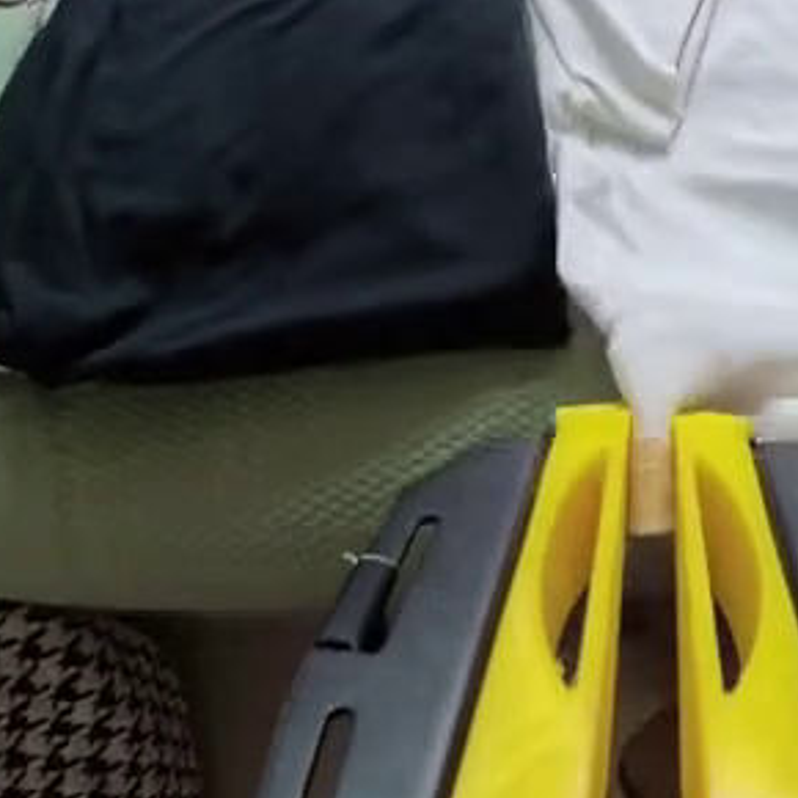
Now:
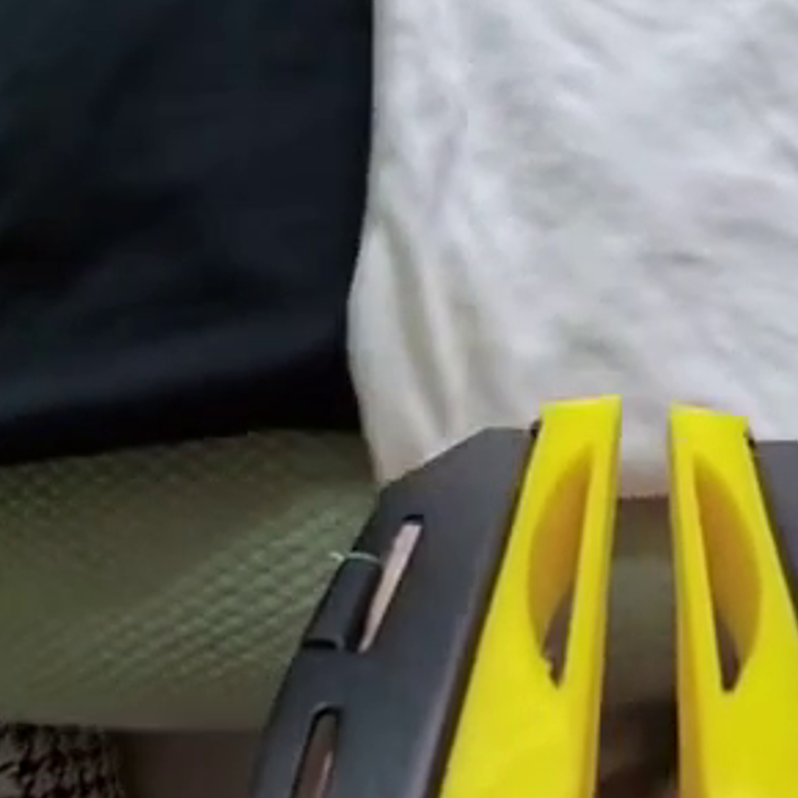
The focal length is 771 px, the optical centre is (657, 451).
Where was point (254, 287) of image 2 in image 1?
[449, 251]
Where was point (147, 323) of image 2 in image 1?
[368, 274]
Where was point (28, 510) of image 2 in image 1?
[253, 414]
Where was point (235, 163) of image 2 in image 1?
[422, 180]
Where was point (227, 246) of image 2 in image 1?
[422, 229]
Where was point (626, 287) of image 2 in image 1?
[677, 258]
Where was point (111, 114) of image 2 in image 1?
[331, 145]
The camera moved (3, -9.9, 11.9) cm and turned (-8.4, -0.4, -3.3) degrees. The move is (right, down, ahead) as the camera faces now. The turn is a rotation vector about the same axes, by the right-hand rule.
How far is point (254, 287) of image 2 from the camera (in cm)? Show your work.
In image 1: (449, 251)
Lens distortion: too large to triangulate
Depth by eye ≈ 21.2 cm
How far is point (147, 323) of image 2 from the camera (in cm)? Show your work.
In image 1: (368, 274)
Lens distortion: too large to triangulate
Depth by eye ≈ 20.3 cm
